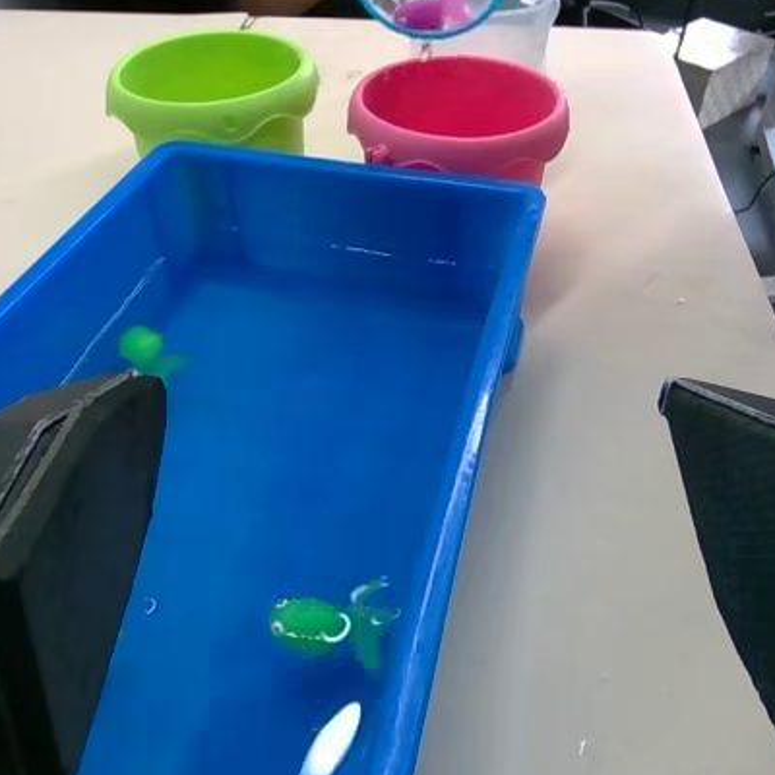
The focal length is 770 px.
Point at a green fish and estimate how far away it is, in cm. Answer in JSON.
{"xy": [314, 628], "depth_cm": 21.6}
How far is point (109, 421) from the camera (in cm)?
7.6
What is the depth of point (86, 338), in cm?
30.2
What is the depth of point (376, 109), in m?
0.377
